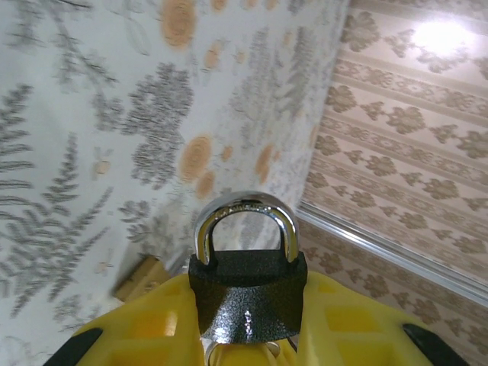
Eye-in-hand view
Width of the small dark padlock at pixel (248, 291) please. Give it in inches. 1.3 in
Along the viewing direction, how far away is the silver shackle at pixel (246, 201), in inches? 3.2 in
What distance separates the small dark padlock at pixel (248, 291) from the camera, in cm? 8.1 cm
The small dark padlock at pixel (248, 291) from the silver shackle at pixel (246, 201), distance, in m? 0.025 m
